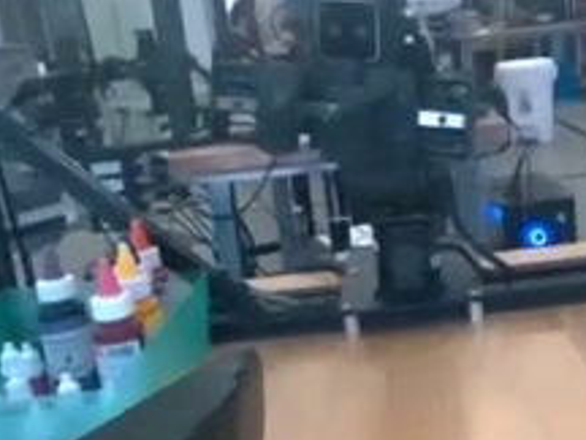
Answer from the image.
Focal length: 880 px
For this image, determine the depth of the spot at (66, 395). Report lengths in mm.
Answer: 609
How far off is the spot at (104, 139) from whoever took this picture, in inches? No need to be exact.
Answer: 118
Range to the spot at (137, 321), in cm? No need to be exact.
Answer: 62
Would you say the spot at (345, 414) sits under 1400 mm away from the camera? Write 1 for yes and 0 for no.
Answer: 1
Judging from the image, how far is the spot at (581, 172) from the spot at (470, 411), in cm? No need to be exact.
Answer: 405
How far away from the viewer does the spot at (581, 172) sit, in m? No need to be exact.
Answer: 4.38
